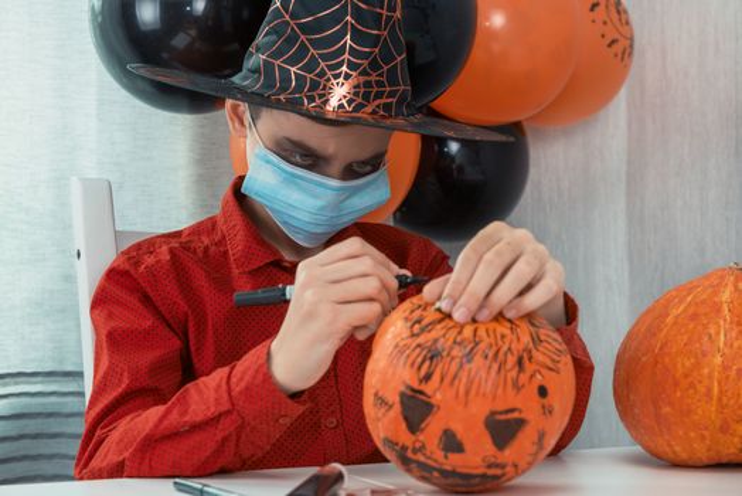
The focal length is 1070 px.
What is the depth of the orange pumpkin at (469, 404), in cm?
90.5
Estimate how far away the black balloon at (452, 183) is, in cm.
186.9
